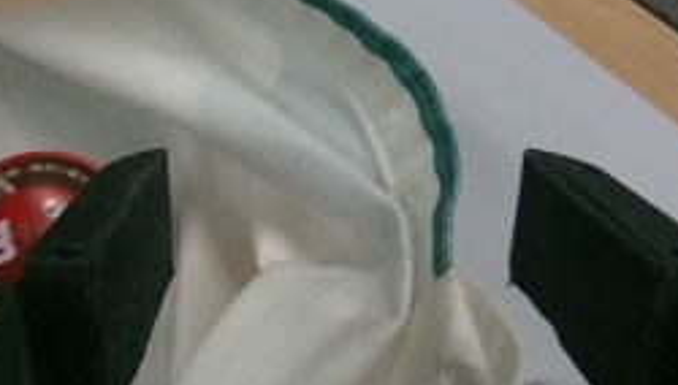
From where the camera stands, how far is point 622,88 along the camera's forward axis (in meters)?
0.352

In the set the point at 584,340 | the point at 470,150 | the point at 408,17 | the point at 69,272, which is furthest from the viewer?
the point at 408,17

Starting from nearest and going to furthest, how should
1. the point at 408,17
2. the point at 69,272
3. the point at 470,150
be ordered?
the point at 69,272, the point at 470,150, the point at 408,17

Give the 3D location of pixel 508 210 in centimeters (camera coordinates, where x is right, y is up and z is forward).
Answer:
(8.4, -0.8, 30.4)

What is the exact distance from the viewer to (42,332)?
67 millimetres

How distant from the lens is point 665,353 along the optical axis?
0.073 metres

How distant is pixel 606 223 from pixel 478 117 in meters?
0.255

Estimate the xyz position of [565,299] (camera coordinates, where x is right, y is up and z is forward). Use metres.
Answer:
(0.033, -0.015, 0.089)

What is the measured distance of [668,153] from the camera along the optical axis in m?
0.336

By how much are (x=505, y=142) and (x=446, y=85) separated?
0.149 ft

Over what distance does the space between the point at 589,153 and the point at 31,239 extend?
0.911ft

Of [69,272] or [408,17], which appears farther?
[408,17]

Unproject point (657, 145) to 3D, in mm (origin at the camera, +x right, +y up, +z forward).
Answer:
(175, 27, 338)

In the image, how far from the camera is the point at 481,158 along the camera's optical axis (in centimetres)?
31.5

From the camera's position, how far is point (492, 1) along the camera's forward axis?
0.369 meters

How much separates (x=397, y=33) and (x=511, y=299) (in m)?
0.162

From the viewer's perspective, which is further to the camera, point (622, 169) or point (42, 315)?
point (622, 169)

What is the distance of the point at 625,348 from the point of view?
0.252 feet

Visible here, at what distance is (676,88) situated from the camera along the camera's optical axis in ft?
1.259

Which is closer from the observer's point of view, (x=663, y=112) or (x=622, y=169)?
(x=622, y=169)

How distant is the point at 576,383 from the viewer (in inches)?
10.66

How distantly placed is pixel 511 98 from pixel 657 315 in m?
0.279

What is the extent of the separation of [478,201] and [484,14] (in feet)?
0.426
